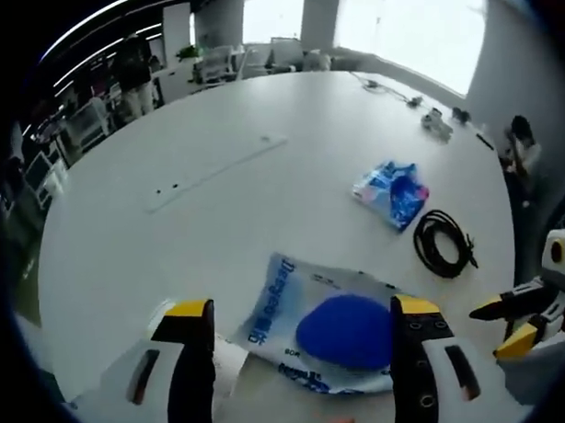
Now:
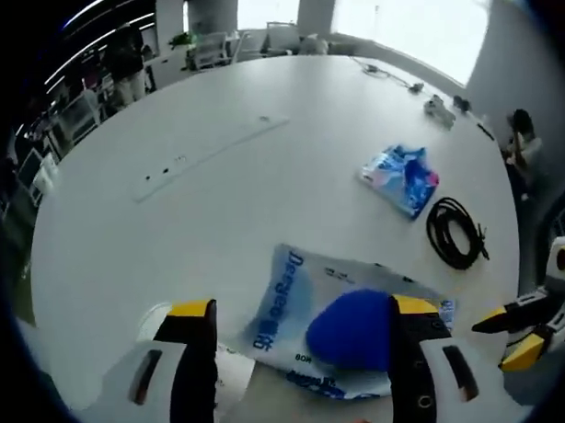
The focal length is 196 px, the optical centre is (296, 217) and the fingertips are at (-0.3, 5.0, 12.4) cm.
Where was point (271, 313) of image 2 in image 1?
[265, 311]
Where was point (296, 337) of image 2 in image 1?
[287, 333]
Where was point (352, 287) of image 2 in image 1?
[339, 292]
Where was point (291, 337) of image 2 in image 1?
[282, 333]
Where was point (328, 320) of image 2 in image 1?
[318, 320]
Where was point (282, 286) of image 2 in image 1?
[275, 288]
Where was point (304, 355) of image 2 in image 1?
[293, 350]
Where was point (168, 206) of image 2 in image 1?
[177, 218]
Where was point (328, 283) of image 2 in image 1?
[316, 287]
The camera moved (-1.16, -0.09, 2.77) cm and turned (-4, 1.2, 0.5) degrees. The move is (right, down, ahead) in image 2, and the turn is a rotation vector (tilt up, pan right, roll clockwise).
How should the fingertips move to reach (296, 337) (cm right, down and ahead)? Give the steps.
Same point in image 1: (287, 333)
Lens distortion: noticeable, but triangulation still works here
Corrected for the turn = (287, 333) rotated by (4, -1.2, -0.5) degrees = (284, 315)
Disparity in y = 315 − 337 = -22 px
Pixels from centre = 315 − 217 = 98 px
Depth = (focal length × move down − pixels from centre × move ahead) ÷ disparity = (196 × (-0.09) − 98 × 2.77) ÷ (-22) = (-17.64 − 271.46) ÷ (-22) = -289.1 ÷ (-22) = 13.1 cm
Right of the camera ≈ 0.1 cm
Down from the camera ≈ 9.2 cm
From the fingertips = (right, down, depth) − fingertips = (0.1, 9.2, 13.1) − (-0.3, 5.0, 12.4) = (0.4, 4.2, 0.7) cm
Would closing now pinch that exact spot? no
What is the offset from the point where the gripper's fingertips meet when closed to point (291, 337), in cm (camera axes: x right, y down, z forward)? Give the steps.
Same point in image 1: (282, 333)
Lens distortion: noticeable, but triangulation still works here
Corrected for the turn = (282, 333) rotated by (4, -1.2, -0.5) degrees = (279, 316)
Disparity in y = 316 − 337 = -21 px
Pixels from centre = 316 − 217 = 99 px
Depth = (focal length × move down − pixels from centre × move ahead) ÷ disparity = (196 × (-0.09) − 99 × 2.77) ÷ (-21) = (-17.64 − 274.23) ÷ (-21) = -291.87 ÷ (-21) = 13.9 cm
Right of the camera ≈ -0.4 cm
Down from the camera ≈ 9.8 cm
From the fingertips = (right, down, depth) − fingertips = (-0.4, 9.8, 13.9) − (-0.3, 5.0, 12.4) = (-0.1, 4.8, 1.5) cm
Would closing now pinch that exact spot? no
